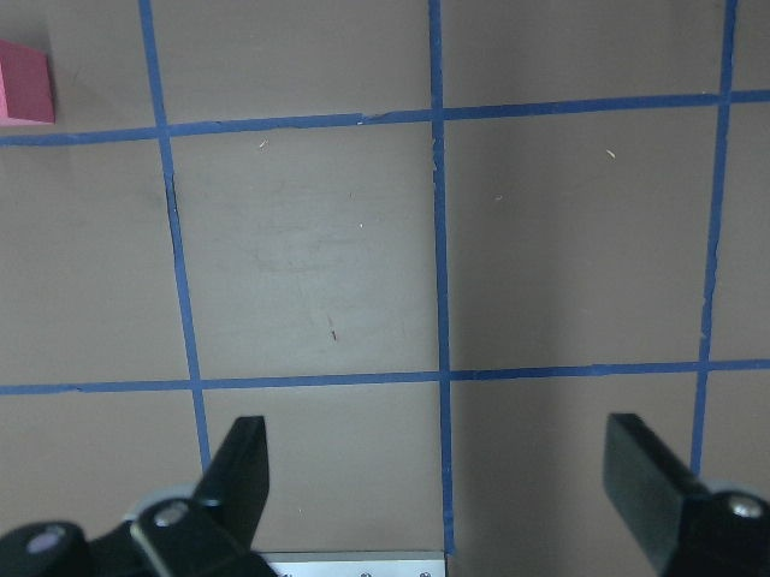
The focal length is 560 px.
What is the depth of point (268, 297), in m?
0.523
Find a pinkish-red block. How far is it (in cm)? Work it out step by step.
Position in the image: (24, 82)
Edges: (27, 47), (27, 125)
Size in pixels = 125 - 47 = 78 px
True size ~ 6.3 cm
Distance from the camera = focal length * true size / size in pixels = 560 * 6.3 / 78 = 45.2 cm
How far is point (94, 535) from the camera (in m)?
0.591
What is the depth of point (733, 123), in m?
0.472
